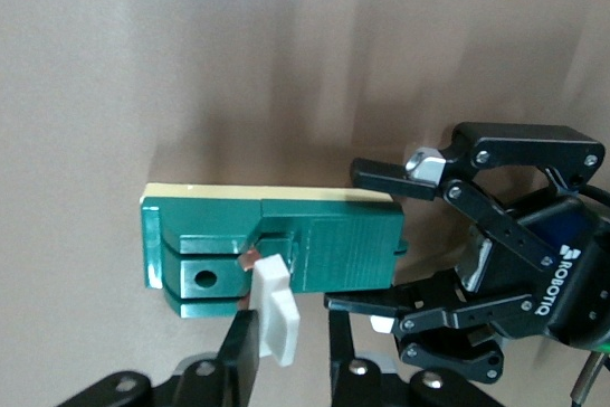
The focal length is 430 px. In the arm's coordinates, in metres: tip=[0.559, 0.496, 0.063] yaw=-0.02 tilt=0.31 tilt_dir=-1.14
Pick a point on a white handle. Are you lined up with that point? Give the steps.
White handle: pixel (275, 308)
Going straight down, the gripper lands at: (291, 340)
Error right in the image ≈ -0.005 m
Error up in the image ≈ 0.020 m
Image right, in the arm's axes = (cos(yaw), sin(yaw)) = (cos(-0.02), sin(-0.02)) = (1.000, -0.020)
Image up, in the arm's axes = (-sin(yaw), cos(yaw)) = (0.020, 1.000)
Move = error right * image right + error up * image up = -0.005 * (1.000, -0.020) + 0.020 * (0.020, 1.000) = (-0.005, 0.020) m
Target = tip + move = (0.559, 0.496) + (-0.005, 0.020) = (0.554, 0.516) m
Distance to move = sqrt((-0.005)^2 + 0.020^2) = 0.021 m
Lined up (within 0.02 m)? 0.021 >= 0.02, so no
